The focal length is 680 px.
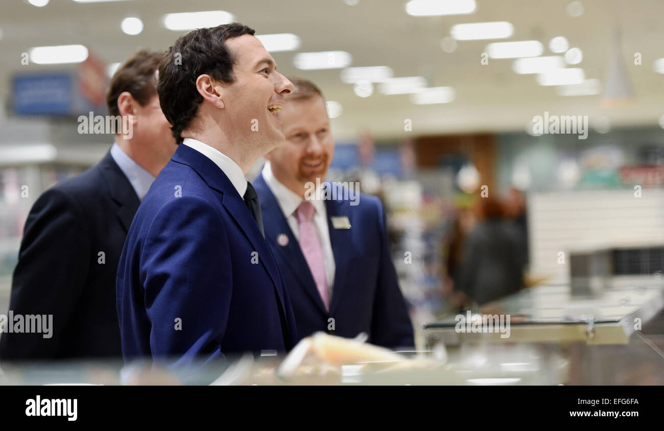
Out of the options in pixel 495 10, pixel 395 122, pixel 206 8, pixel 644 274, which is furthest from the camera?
pixel 395 122

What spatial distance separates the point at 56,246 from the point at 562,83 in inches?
468

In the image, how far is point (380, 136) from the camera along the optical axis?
589 inches

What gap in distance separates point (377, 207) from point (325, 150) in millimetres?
245

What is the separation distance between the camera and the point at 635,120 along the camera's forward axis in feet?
48.0

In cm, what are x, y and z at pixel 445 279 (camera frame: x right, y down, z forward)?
(166, 94, 1000)

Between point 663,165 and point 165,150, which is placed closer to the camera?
point 165,150

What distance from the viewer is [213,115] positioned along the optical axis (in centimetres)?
131

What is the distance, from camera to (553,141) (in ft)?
50.3

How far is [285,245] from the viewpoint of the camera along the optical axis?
1.77 meters

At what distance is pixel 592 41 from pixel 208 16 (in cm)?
797

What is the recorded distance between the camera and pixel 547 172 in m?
15.4

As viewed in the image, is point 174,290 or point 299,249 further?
point 299,249

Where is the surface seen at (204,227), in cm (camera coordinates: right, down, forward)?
(-22, 2, 118)

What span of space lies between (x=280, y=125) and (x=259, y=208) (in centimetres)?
20

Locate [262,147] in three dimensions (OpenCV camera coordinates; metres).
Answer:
(-0.13, -0.13, 1.33)

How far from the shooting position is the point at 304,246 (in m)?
1.82

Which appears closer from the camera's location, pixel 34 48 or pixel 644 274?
pixel 644 274

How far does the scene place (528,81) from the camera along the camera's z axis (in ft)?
39.5

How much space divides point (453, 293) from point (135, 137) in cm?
622

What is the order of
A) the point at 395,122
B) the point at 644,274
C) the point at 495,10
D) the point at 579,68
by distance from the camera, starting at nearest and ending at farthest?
the point at 644,274, the point at 495,10, the point at 579,68, the point at 395,122

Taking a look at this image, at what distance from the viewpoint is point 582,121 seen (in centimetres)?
201

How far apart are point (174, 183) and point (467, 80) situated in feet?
36.4
